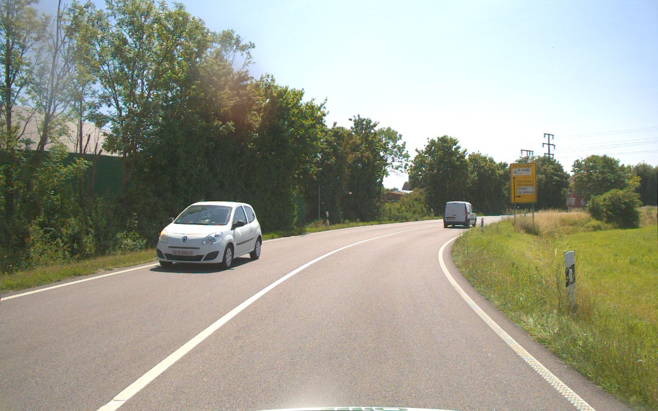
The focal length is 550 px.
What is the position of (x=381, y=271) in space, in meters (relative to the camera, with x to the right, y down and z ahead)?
(1.12, 1.55, 13.01)

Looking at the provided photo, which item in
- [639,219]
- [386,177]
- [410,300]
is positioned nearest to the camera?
[410,300]

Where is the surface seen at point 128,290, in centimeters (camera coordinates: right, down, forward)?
(-351, 144, 944)

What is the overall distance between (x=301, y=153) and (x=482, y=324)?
2388 cm

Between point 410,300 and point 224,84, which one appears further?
point 224,84

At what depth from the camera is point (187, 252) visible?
12.3 m

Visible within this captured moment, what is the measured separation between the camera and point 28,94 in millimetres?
13618

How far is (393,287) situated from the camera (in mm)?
10539

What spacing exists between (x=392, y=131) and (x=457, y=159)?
16691 millimetres

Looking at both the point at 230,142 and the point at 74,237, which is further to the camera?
the point at 230,142

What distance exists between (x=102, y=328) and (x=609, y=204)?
6665 cm

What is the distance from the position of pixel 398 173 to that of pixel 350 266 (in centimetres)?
3742

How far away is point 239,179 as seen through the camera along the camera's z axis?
25.8m

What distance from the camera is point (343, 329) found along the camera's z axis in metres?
6.93

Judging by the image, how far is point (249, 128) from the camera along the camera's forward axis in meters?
24.6

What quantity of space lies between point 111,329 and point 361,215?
125 ft

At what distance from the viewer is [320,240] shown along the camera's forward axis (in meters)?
22.9

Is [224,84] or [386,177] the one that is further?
[386,177]

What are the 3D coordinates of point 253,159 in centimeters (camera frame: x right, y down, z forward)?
(-391, -196, 2668)

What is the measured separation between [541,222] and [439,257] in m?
28.4

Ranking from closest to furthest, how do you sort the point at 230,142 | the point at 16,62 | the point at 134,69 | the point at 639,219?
the point at 16,62 < the point at 134,69 < the point at 230,142 < the point at 639,219

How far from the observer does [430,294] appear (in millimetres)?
9791

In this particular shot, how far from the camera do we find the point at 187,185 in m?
21.2
